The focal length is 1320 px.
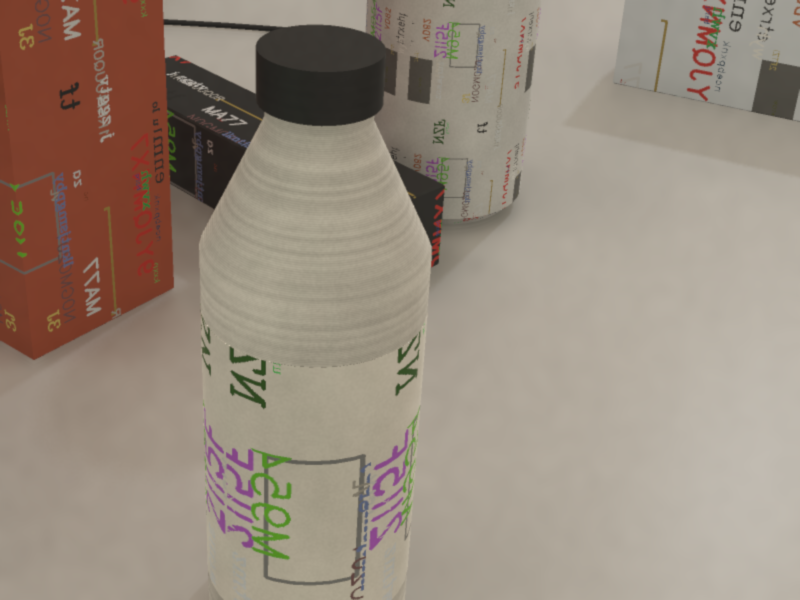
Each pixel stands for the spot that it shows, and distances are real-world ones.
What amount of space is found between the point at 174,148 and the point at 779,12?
32.8 cm

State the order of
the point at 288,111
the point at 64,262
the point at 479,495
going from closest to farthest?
the point at 288,111
the point at 479,495
the point at 64,262

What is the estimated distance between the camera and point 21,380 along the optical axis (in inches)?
18.84

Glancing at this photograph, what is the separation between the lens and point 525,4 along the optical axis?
1.809ft

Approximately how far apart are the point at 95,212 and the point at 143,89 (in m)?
0.048

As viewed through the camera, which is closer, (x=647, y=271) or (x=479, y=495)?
(x=479, y=495)

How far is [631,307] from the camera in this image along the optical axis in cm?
54.5

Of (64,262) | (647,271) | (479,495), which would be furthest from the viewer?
(647,271)

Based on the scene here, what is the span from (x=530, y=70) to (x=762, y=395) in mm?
177

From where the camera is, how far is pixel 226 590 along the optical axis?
1.203 ft

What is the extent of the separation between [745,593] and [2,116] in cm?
28.4

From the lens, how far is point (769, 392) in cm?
49.8

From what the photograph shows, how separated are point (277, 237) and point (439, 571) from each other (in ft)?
0.477

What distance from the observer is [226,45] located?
77.1 centimetres

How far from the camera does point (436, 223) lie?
1.813 ft

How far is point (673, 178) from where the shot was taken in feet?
2.139

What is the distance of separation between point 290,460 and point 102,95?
194 mm

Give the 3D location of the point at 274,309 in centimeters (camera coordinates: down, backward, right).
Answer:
(0.2, -30.9, -2.9)

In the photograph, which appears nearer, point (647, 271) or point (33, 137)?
point (33, 137)

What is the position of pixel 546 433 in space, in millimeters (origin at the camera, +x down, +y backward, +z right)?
(47, -469, 52)

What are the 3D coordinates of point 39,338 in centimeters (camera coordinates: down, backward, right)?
(1.4, -48.7, -13.3)

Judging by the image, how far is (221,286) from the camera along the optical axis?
31.5 centimetres
